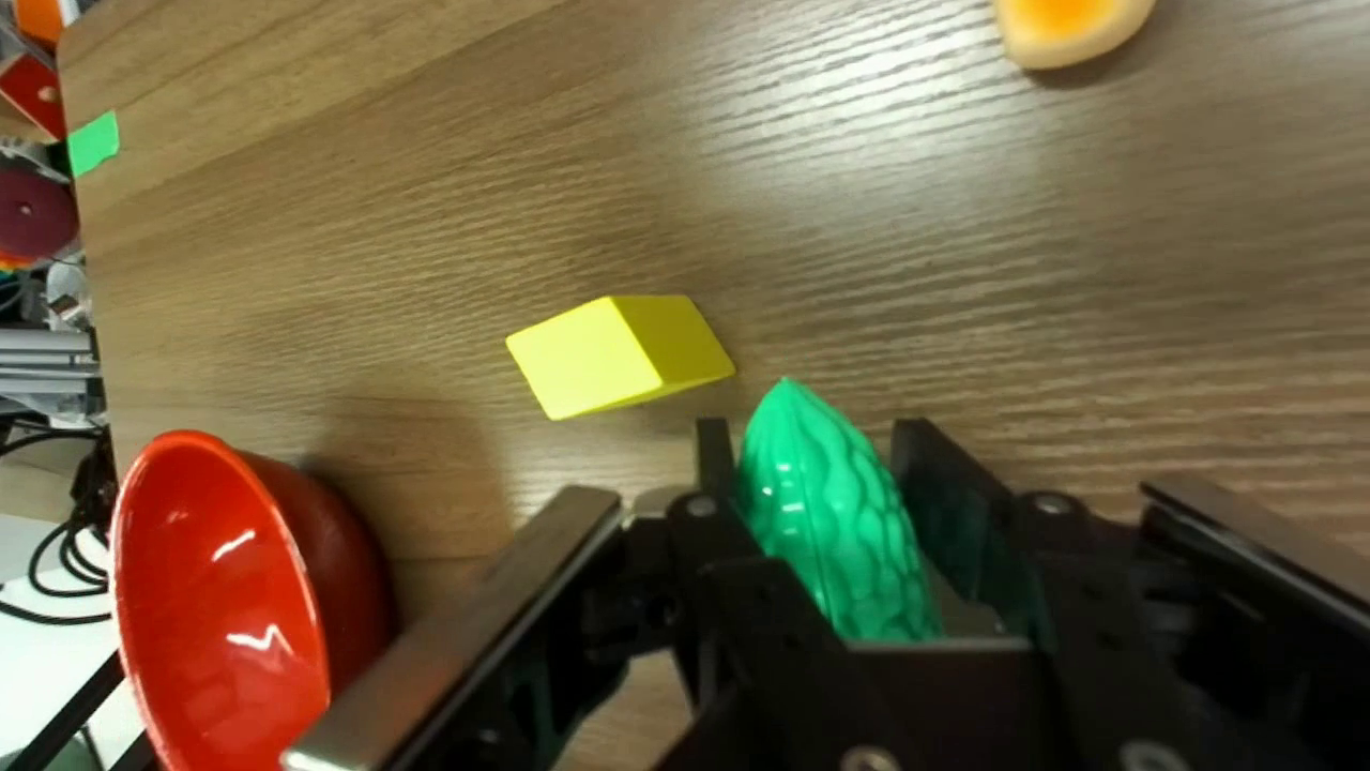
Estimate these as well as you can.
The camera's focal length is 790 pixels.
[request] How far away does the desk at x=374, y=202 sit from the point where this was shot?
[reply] The desk sits about 311 millimeters away.
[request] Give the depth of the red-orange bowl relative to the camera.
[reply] Its depth is about 366 millimeters.
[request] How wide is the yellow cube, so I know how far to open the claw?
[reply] Looks like 29 millimeters.
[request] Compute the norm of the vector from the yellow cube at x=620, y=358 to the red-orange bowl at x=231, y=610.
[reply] Best guess: 278 millimeters.
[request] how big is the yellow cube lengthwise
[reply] My estimate is 56 millimeters.
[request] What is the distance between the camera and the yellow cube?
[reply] 202 millimeters.
